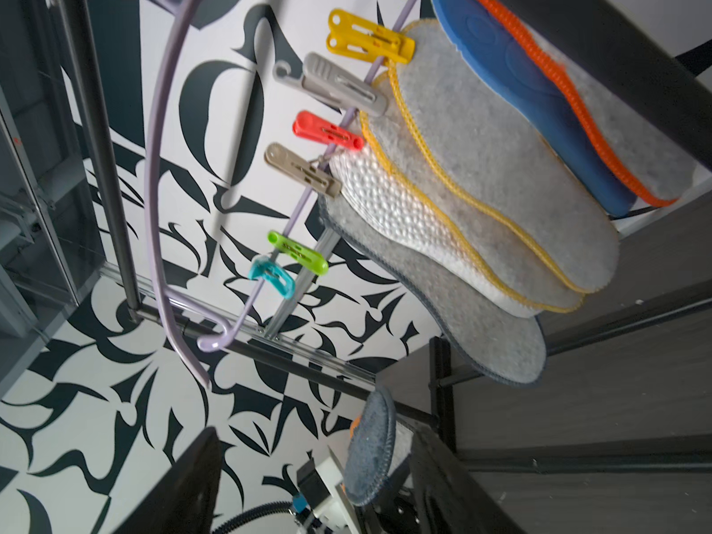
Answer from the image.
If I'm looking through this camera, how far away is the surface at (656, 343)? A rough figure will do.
The camera is 45 centimeters from the surface at (656, 343).
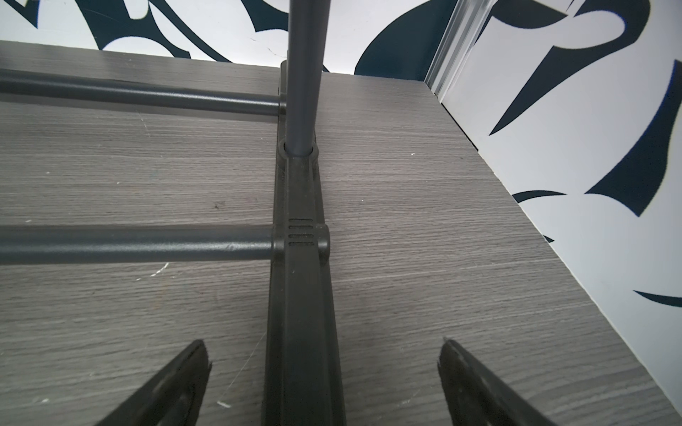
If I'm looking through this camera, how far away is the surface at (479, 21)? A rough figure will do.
The camera is 37 centimeters from the surface at (479, 21).
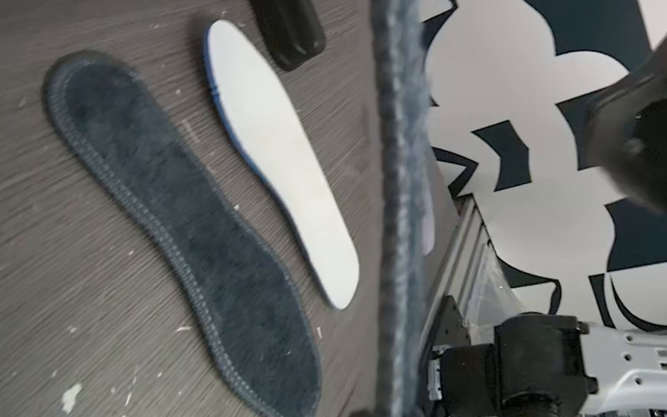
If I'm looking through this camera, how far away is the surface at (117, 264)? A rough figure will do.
The camera is 27 centimeters from the surface at (117, 264).
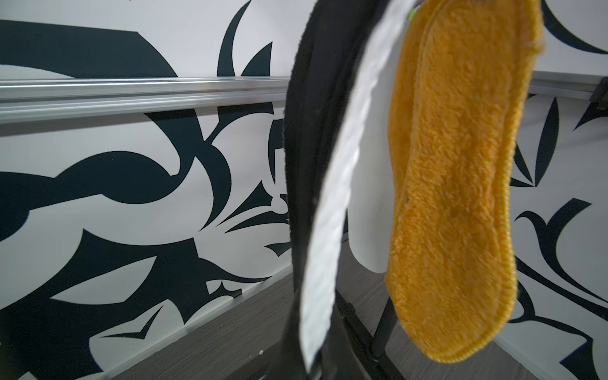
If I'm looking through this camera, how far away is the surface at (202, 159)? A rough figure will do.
The camera is 33 centimeters from the surface at (202, 159).
